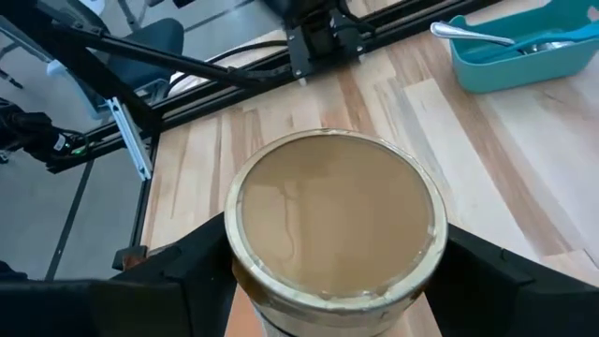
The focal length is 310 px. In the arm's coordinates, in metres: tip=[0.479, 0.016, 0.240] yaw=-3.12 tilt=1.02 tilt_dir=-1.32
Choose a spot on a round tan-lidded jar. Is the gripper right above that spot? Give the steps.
Round tan-lidded jar: pixel (335, 221)
Spot straight below the gripper: (329, 221)
Offset right in the picture ≈ 0.008 m
Offset up in the picture ≈ -0.012 m
Picture right, in the arm's axes = (cos(yaw), sin(yaw)) = (cos(-3.12), sin(-3.12)) = (-1.000, -0.022)
Picture up, in the arm's axes = (-sin(yaw), cos(yaw)) = (0.022, -1.000)
Move = offset right × picture right + offset up × picture up = 0.008 × (-1.000, -0.022) + (-0.012) × (0.022, -1.000) = (-0.008, 0.012) m
Goal = tip + move = (0.479, 0.016) + (-0.008, 0.012) = (0.471, 0.028) m
Distance to move = √((-0.008)² + 0.012²) = 0.014 m
Lined up (within 0.02 m)? 0.014 < 0.02, so yes
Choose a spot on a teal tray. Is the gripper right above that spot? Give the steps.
Teal tray: pixel (512, 71)
Spot straight below the gripper: (329, 221)
Offset right in the picture ≈ 0.183 m
Offset up in the picture ≈ 0.253 m
Picture right, in the arm's axes = (cos(yaw), sin(yaw)) = (cos(-3.12), sin(-3.12)) = (-1.000, -0.022)
Picture up, in the arm's axes = (-sin(yaw), cos(yaw)) = (0.022, -1.000)
Move = offset right × picture right + offset up × picture up = 0.183 × (-1.000, -0.022) + 0.253 × (0.022, -1.000) = (-0.177, -0.257) m
Goal = tip + move = (0.479, 0.016) + (-0.177, -0.257) = (0.302, -0.241) m
Distance to move = √((-0.177)² + (-0.257)²) = 0.312 m
Lined up (within 0.02 m)? 0.312 ≥ 0.02, so no
